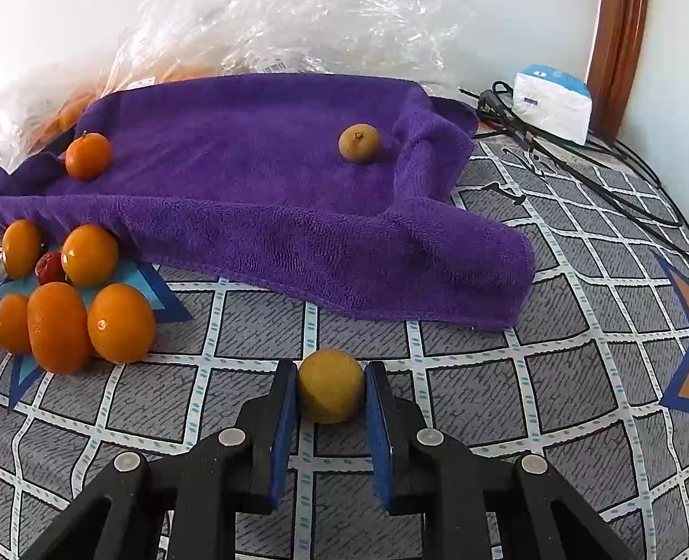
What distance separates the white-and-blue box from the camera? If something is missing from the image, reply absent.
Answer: Somewhere near 0.279 m.
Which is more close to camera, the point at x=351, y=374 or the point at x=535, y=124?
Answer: The point at x=351, y=374 is nearer the lens.
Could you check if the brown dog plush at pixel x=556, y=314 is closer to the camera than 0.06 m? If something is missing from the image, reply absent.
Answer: absent
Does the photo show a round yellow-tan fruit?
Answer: yes
